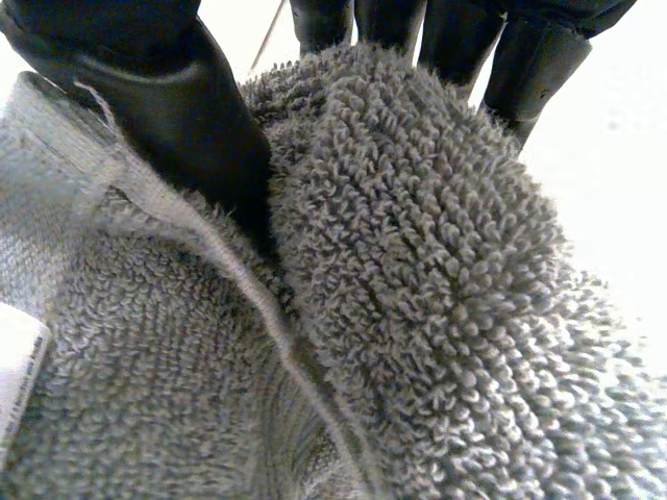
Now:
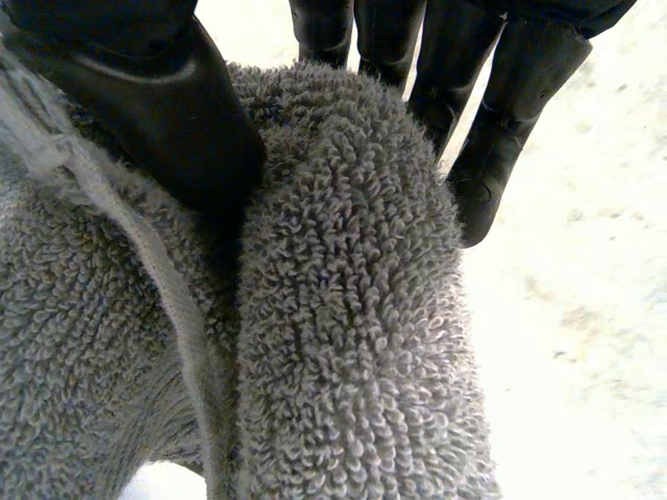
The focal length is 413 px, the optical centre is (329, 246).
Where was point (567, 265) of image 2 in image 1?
out of view
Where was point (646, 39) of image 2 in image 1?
out of view
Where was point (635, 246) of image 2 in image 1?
out of view
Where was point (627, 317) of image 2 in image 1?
out of view
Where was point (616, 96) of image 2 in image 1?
out of view
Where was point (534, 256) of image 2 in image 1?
out of view
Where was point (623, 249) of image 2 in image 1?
out of view
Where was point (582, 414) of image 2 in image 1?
out of view
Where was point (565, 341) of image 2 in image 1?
out of view
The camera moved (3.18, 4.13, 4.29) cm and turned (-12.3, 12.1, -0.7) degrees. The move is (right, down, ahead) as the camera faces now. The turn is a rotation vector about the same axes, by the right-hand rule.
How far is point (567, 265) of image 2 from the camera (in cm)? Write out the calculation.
Match in image 1: out of view, so can't triangulate
Depth by eye ≈ 52.2 cm
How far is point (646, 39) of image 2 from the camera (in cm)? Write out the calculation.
Match in image 1: out of view, so can't triangulate
Depth by eye ≈ 46.0 cm
